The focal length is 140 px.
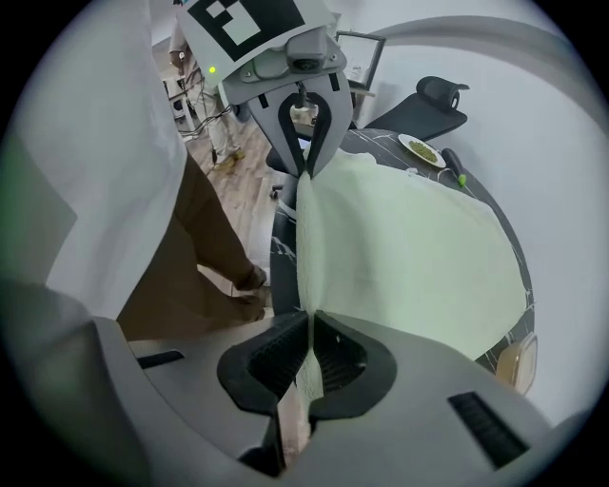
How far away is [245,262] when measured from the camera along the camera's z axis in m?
0.54

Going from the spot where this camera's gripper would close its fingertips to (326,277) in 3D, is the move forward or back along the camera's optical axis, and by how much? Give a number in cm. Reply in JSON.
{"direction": "forward", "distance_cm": 2.3}

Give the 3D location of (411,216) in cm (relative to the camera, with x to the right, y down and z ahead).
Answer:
(13.7, -3.6, 17.1)

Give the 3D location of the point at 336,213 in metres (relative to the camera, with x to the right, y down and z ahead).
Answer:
(0.028, -0.032, 0.153)

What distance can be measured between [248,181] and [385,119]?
3.577ft

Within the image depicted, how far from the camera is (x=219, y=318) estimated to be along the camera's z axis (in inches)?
9.52

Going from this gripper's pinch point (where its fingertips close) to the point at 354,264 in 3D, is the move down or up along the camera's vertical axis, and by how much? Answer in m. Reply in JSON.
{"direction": "up", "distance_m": 0.031}

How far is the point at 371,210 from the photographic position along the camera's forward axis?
0.533ft

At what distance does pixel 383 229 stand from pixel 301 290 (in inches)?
4.50

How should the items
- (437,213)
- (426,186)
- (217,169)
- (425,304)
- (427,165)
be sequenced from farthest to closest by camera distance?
(217,169)
(427,165)
(426,186)
(437,213)
(425,304)

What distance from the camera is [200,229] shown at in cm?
24.8

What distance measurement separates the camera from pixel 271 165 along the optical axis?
598mm

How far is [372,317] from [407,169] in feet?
0.94

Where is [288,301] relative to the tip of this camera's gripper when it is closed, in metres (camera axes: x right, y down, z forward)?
(-0.012, -0.002, 0.013)

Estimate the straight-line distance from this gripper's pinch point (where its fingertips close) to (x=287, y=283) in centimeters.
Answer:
2.8

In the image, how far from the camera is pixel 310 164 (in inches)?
5.76

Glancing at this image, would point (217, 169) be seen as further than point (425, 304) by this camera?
Yes

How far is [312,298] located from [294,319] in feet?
0.09

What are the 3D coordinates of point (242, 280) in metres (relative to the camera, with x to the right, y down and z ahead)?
(-0.310, 0.170, 0.604)

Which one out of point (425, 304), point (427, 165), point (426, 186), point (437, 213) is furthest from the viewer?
point (427, 165)

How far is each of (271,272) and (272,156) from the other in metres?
0.64

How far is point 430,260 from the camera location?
146 millimetres

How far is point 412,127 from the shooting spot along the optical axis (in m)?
0.44

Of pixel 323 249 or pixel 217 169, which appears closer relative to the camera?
pixel 323 249

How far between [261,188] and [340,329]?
3.920ft

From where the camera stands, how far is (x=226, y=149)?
114.5 cm

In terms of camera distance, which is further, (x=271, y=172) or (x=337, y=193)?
(x=271, y=172)
